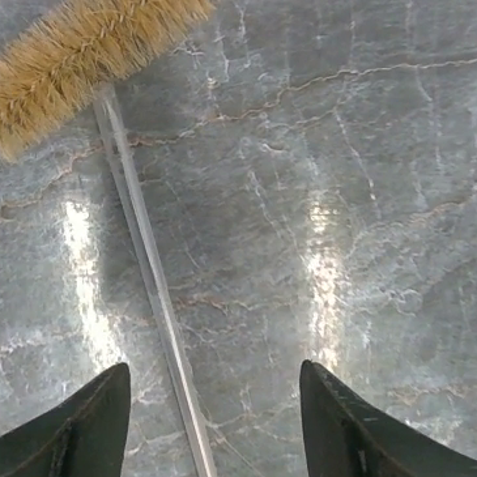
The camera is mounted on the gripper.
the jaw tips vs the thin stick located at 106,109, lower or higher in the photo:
lower
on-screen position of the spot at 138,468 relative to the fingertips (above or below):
below
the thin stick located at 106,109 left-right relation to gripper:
left
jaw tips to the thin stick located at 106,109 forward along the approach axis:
7.5 centimeters
